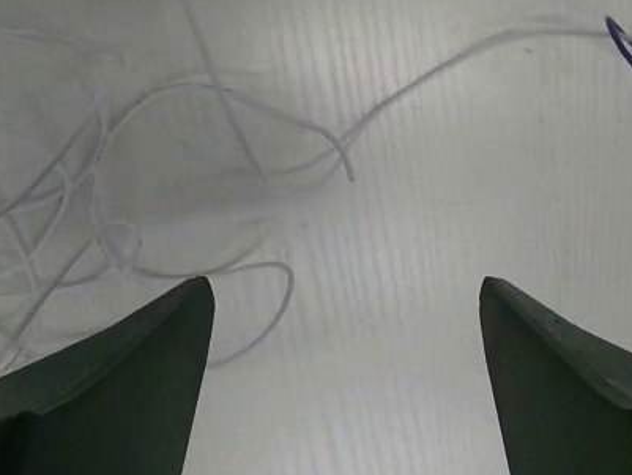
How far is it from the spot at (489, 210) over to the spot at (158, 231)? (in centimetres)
12.1 cm

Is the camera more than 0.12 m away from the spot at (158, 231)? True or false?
True

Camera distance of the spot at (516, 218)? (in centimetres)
23.4 cm

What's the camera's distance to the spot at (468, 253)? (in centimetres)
23.5 cm

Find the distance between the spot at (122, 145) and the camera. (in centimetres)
20.2 cm

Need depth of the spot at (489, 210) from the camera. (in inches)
9.1 in

